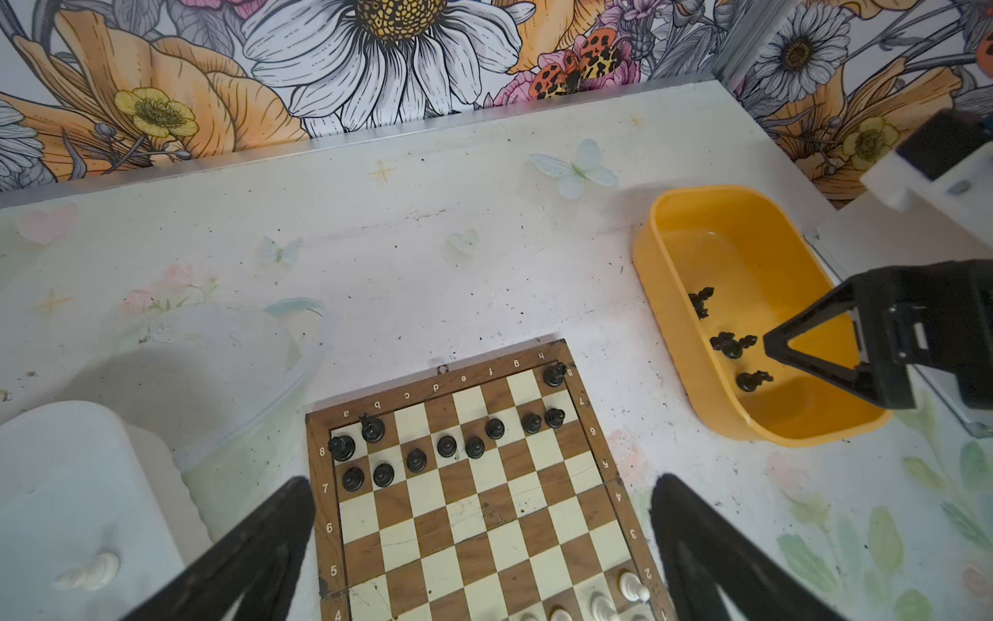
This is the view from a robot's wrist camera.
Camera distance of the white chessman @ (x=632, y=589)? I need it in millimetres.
254mm
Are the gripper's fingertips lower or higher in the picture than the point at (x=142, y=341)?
Lower
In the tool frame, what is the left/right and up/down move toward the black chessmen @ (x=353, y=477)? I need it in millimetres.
Left 98mm; down 145mm
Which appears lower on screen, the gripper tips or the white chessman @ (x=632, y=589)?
The white chessman @ (x=632, y=589)
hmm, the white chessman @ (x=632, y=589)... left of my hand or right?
Right
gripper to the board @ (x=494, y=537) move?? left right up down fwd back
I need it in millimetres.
Right 10mm; down 183mm; forward 100mm
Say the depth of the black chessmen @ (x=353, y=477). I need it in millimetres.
266mm
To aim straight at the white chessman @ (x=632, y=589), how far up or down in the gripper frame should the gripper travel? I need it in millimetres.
Down 203mm
